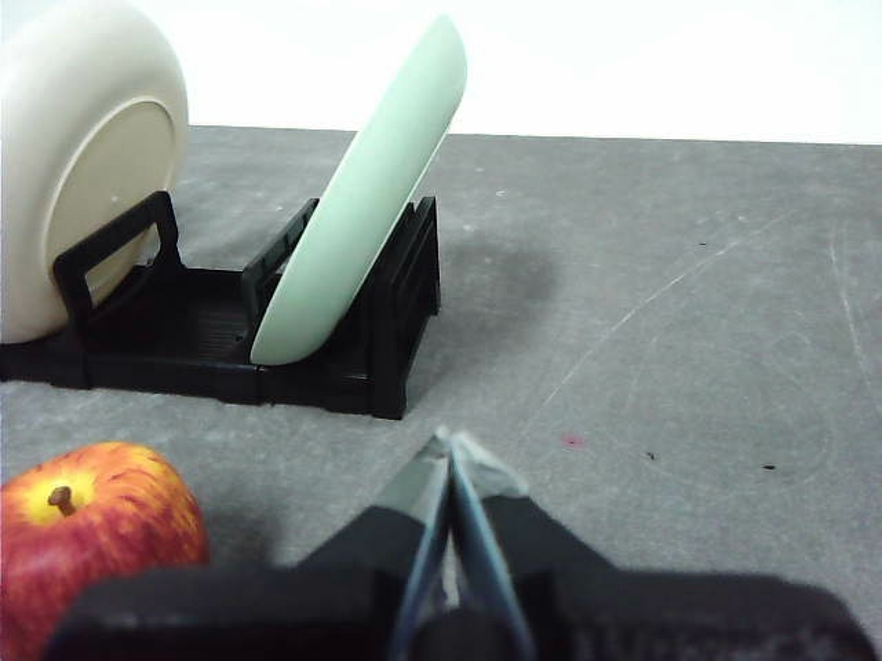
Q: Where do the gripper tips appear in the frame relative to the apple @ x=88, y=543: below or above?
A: Above.
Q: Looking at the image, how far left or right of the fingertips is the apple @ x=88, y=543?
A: Left 107 mm.
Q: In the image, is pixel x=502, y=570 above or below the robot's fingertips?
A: Below.
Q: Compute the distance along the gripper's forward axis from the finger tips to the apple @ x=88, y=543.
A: 33 mm.
